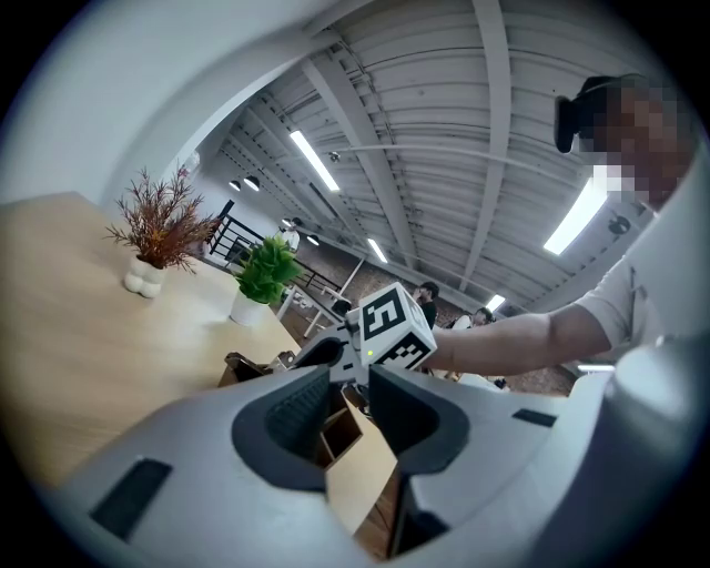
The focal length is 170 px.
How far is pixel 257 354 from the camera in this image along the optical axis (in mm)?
388

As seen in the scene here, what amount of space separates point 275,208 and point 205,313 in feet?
17.603

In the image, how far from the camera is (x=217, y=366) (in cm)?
26.2

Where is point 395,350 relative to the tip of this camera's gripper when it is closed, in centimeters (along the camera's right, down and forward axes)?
(3.2, 1.2, 4.4)

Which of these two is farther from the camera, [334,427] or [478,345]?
[334,427]

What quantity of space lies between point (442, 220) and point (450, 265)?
1.612m

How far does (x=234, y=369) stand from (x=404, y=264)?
4826 millimetres

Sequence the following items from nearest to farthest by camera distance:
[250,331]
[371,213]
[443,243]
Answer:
[250,331], [443,243], [371,213]

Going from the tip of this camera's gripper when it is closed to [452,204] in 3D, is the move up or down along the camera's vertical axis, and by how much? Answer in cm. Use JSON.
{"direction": "up", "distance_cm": 126.2}

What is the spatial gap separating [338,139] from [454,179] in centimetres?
184.2

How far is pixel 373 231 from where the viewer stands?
4793mm

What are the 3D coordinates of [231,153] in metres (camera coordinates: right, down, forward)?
(-3.694, -3.896, 3.601)

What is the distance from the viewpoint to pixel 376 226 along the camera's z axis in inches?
173.54

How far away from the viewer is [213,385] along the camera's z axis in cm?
21.8

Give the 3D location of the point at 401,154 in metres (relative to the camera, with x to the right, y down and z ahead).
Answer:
(0.640, -1.770, 1.937)

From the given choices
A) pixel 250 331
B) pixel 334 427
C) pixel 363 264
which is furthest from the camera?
pixel 363 264

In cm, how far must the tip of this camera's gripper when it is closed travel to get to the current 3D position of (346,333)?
12.6

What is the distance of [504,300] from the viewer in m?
2.375

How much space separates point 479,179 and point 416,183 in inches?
37.51

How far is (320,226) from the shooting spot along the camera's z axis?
4.926 metres

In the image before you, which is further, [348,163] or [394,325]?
[348,163]

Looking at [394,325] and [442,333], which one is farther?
[442,333]

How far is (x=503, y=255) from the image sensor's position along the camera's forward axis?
2.333m

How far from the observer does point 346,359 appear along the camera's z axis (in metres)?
0.205

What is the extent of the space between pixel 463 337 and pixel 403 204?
127.37 inches

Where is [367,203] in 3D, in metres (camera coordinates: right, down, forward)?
(0.305, -1.829, 3.629)

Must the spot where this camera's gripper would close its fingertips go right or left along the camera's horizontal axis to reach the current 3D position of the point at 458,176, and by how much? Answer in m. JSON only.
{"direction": "right", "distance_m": 1.326}
